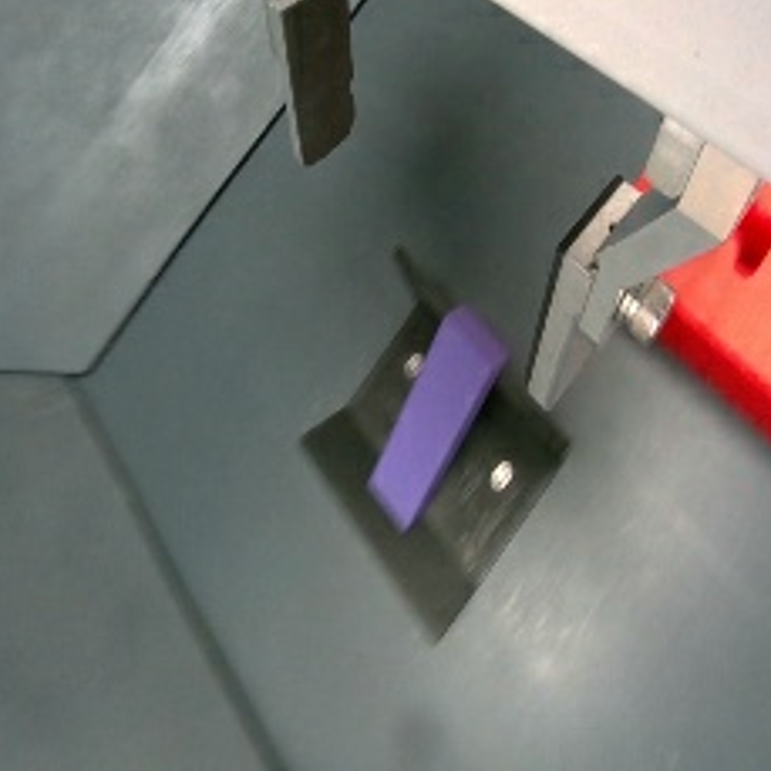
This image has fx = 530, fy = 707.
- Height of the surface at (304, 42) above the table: 9 inches
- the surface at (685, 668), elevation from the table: 0 inches
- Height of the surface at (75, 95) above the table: 3 inches
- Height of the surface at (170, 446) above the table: 0 inches
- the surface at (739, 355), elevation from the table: 2 inches
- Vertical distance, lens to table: 13 inches
